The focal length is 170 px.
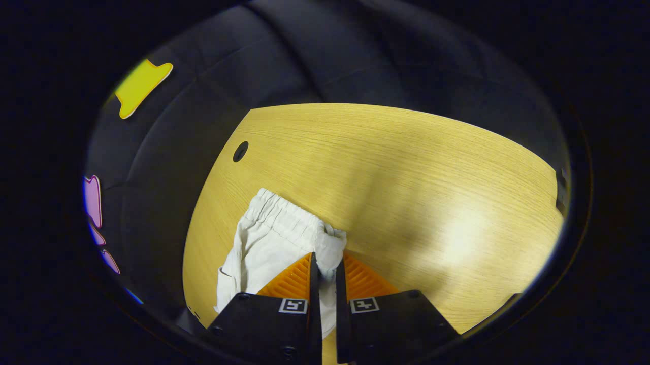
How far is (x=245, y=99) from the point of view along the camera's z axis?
386mm

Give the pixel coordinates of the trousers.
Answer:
(284,215)

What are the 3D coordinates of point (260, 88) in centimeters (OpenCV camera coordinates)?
(-21.1, -35.8, 40.0)

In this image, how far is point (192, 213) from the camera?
0.392m

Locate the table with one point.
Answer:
(406, 168)

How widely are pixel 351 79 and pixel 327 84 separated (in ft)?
0.271

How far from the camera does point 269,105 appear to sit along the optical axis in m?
0.483

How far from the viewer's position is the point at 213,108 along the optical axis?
1.029 ft

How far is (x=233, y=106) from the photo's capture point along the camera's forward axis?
37.0cm

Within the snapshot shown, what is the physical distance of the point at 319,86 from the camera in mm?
441

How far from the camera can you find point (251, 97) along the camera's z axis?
1.314 ft

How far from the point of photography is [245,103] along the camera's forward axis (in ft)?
1.307

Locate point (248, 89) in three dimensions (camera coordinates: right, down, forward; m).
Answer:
(-0.237, -0.336, 0.368)
